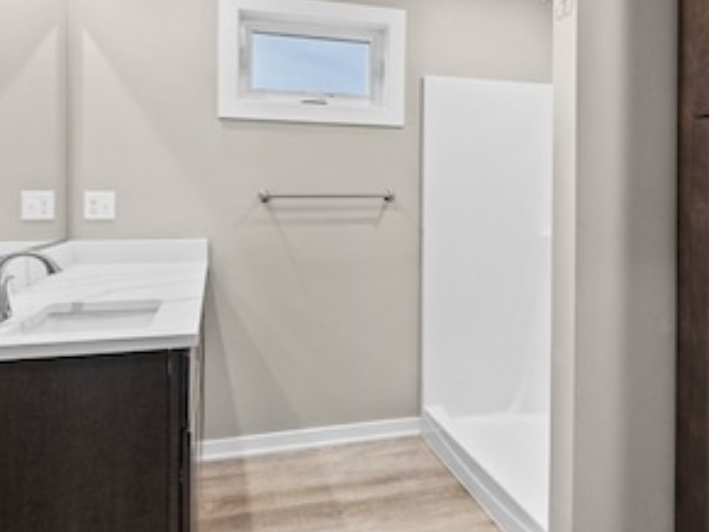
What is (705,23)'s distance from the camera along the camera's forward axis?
1.41 m

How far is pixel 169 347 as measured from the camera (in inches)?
54.3

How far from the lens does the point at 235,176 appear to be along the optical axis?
2879 mm

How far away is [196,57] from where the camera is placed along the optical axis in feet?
9.17

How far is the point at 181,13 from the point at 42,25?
64cm

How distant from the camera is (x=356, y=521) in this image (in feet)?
7.84

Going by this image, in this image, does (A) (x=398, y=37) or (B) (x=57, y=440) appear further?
(A) (x=398, y=37)

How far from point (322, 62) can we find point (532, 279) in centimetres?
146

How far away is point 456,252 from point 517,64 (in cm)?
103

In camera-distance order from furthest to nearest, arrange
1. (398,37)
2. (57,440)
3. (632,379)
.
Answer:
1. (398,37)
2. (632,379)
3. (57,440)

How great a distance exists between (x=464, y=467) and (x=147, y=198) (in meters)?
1.72

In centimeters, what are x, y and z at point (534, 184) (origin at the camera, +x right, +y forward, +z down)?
(91, 304, -41)

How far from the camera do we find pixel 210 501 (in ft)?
8.55

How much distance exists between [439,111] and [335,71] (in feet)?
1.75

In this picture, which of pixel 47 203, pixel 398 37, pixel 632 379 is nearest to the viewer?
pixel 632 379

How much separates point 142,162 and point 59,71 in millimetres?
464

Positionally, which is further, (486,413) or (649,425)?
(486,413)

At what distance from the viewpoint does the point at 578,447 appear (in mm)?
1607

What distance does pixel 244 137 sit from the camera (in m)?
2.87

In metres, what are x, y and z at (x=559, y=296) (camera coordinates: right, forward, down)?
(0.55, 1.63, 0.08)

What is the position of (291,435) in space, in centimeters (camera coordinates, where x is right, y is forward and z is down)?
(-26, 304, 75)

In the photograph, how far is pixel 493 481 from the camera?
235 centimetres

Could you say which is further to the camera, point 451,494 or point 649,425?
point 451,494
